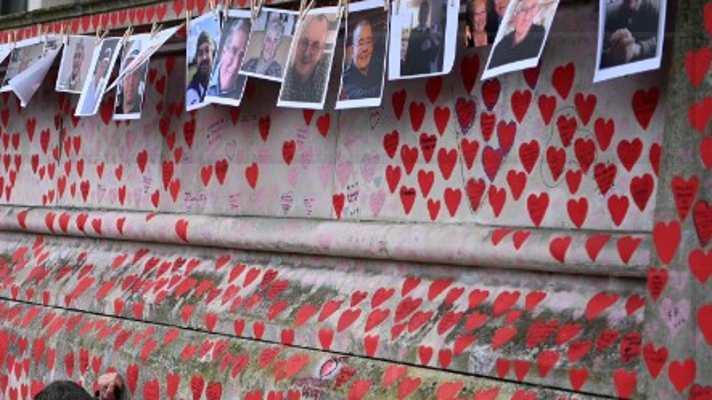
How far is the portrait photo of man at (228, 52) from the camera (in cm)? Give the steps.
Edge pixels: (242, 10), (223, 104)
Actual span: about 31.0 cm
Apparent span = sqrt((242 - 223)^2 + (104 - 10)^2) = 96 px
Focal length: about 1550 px
Distance = focal length * actual span / apparent span = 1550 * 31.0 / 96 = 500.5 cm
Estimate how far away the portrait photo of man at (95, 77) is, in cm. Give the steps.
Edge pixels: (111, 37), (84, 117)
Actual span: about 31.1 cm
Apparent span = sqrt((111 - 84)^2 + (117 - 37)^2) = 84 px
Distance = focal length * actual span / apparent span = 1550 * 31.1 / 84 = 573.9 cm
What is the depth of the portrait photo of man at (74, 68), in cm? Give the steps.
Edge pixels: (82, 35), (69, 94)
Actual span: about 23.3 cm
Apparent span = sqrt((82 - 69)^2 + (94 - 35)^2) = 60 px
Distance = focal length * actual span / apparent span = 1550 * 23.3 / 60 = 601.9 cm
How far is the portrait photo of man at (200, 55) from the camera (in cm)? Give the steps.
Edge pixels: (204, 13), (202, 107)
Actual span: about 31.4 cm
Apparent span = sqrt((204 - 202)^2 + (107 - 13)^2) = 94 px
Distance = focal length * actual span / apparent span = 1550 * 31.4 / 94 = 517.8 cm
